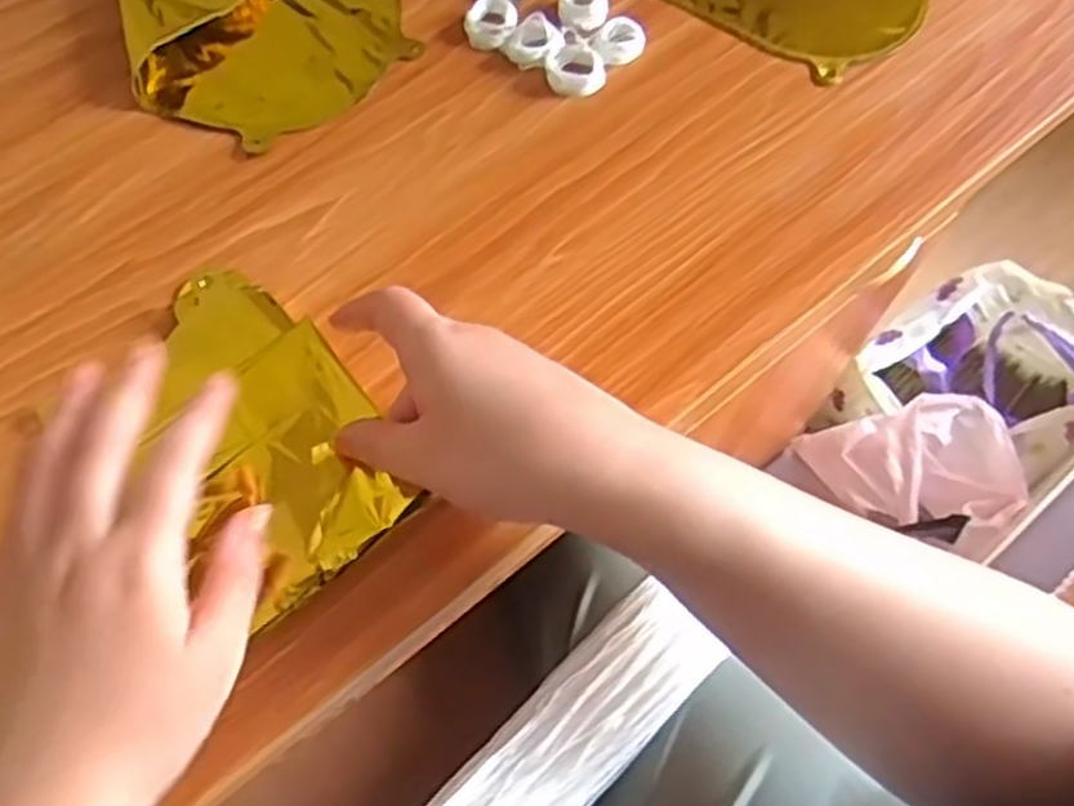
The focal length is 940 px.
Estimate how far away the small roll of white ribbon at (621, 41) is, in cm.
51.6
